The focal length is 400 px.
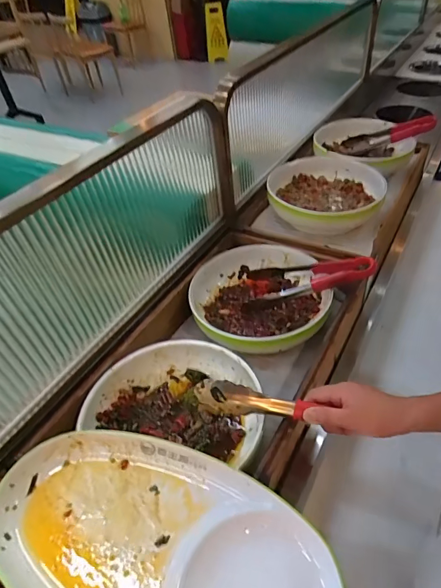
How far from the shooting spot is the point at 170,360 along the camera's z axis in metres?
0.63

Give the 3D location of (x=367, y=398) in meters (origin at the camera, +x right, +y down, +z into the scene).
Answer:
(0.176, 0.125, 0.452)

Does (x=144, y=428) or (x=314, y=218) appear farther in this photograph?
(x=314, y=218)

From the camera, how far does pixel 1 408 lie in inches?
35.93

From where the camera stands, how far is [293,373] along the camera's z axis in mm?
624

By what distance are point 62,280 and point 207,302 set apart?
1.539 feet

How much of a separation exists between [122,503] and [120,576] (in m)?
0.07

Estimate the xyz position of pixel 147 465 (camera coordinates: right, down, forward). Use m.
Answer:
(-0.084, 0.200, 0.458)

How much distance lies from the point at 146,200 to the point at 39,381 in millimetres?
516

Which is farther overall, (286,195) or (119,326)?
(286,195)

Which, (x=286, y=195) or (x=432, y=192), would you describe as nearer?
(x=286, y=195)

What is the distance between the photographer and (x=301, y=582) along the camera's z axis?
1.140 feet

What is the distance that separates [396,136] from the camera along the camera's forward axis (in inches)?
38.40

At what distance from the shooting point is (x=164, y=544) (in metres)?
0.40

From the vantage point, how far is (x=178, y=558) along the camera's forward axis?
38.4cm

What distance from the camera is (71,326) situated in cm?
110.2

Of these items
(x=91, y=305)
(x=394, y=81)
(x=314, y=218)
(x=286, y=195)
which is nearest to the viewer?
(x=314, y=218)

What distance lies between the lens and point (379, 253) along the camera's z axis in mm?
795

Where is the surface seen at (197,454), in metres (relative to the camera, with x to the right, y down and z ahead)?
(-0.025, 0.183, 0.445)

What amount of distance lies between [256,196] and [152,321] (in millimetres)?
412

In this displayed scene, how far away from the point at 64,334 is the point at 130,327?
493 millimetres

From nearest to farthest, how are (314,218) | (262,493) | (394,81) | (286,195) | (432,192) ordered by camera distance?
(262,493) → (314,218) → (286,195) → (432,192) → (394,81)

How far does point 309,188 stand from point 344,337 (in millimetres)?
402
